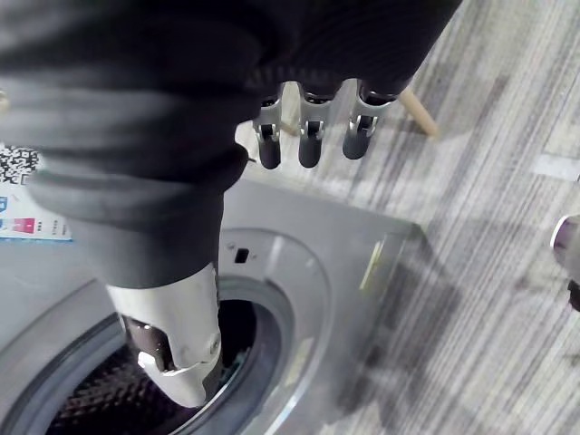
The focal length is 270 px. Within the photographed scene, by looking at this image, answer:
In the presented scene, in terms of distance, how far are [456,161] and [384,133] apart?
0.169 metres

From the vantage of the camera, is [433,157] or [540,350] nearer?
[540,350]

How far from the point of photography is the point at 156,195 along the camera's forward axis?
5.0cm

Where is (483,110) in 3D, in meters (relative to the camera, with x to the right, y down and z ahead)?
(0.369, -0.215, 0.500)

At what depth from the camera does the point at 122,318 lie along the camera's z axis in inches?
2.42

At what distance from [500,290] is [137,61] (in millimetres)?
598

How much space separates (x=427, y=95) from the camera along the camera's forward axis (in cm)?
57.1

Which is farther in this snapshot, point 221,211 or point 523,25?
point 523,25

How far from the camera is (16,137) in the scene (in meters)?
0.045

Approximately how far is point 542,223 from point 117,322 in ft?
1.958

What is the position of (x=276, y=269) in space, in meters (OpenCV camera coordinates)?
(-0.006, 0.050, 0.326)

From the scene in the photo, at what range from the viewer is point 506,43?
48.1 cm

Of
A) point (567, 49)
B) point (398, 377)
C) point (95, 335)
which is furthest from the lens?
point (398, 377)

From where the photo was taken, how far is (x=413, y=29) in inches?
2.38

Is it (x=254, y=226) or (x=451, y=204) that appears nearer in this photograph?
(x=254, y=226)

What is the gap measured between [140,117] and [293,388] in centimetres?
50.9

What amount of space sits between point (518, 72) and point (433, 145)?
0.557 feet

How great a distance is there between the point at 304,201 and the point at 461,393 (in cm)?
48.2

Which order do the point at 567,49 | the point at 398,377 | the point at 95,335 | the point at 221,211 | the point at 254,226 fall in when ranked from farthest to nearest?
the point at 398,377
the point at 567,49
the point at 254,226
the point at 95,335
the point at 221,211

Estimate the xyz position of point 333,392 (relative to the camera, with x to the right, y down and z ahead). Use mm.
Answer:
(107, 349, 578)

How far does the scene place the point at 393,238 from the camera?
0.525 meters

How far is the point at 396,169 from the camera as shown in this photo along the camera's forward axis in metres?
0.605

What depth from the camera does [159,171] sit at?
0.048 metres
